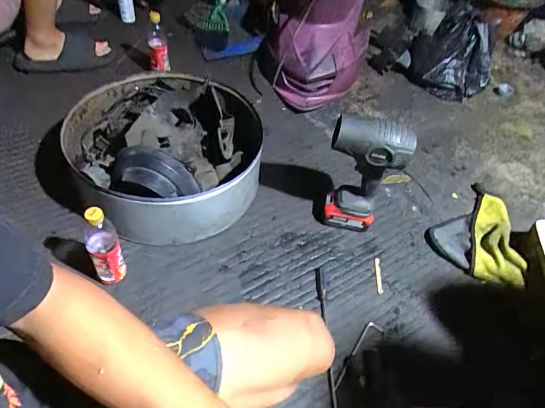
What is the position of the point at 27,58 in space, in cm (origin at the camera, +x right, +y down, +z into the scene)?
(-72.8, -43.3, 121.4)

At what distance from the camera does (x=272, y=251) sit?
898mm

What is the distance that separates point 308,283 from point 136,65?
0.875 m

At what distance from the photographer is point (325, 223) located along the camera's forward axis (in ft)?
3.156

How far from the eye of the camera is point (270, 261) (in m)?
0.879

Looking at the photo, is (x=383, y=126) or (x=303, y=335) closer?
(x=303, y=335)

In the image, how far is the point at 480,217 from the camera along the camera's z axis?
3.148 feet

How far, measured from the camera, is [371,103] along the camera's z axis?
1.231 m

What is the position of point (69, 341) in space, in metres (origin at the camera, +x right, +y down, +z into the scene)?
(-0.159, 0.108, 0.320)

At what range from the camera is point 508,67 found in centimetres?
136.4

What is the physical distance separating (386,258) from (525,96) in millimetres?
732

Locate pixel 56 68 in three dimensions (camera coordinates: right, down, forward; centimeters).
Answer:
(-64.4, -40.4, 122.0)

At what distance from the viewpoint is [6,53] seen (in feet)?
3.874

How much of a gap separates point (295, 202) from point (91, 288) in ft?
2.245

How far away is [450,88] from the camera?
1210 millimetres

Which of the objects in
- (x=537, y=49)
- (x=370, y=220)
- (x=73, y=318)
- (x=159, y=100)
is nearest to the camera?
(x=73, y=318)

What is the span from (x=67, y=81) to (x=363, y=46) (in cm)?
90.6

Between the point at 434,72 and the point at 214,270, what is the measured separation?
2.833ft

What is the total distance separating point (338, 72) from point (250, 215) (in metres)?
0.510

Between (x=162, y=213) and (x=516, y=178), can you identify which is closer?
(x=162, y=213)

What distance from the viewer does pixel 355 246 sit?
3.060 ft

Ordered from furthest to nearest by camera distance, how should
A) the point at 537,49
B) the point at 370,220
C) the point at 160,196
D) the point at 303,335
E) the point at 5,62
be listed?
the point at 537,49 → the point at 5,62 → the point at 370,220 → the point at 160,196 → the point at 303,335
